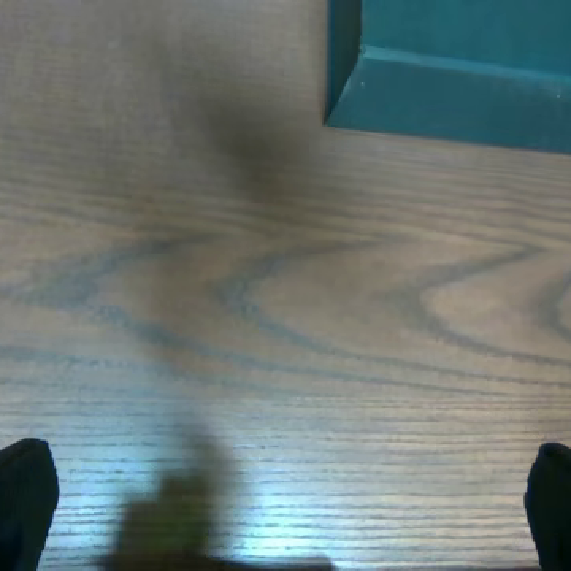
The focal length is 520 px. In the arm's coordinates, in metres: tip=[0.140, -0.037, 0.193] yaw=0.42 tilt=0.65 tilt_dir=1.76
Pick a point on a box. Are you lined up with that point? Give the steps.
Box: pixel (557, 76)
Where the gripper would land if lowered vertically: (221, 405)
Offset right in the image ≈ 0.165 m
Offset up in the image ≈ 0.174 m
Image right, in the arm's axes = (cos(yaw), sin(yaw)) = (cos(0.42), sin(0.42)) = (0.913, 0.408)
Image up, in the arm's axes = (-sin(yaw), cos(yaw)) = (-0.408, 0.913)
Move = offset right × image right + offset up × image up = 0.165 × (0.913, 0.408) + 0.174 × (-0.408, 0.913) = (0.080, 0.226) m
New position = tip + move = (0.140, -0.037) + (0.080, 0.226) = (0.220, 0.189) m
Length of the move = √(0.080² + 0.226²) = 0.240 m
Lined up (within 0.02 m)? 0.240 ≥ 0.02, so no
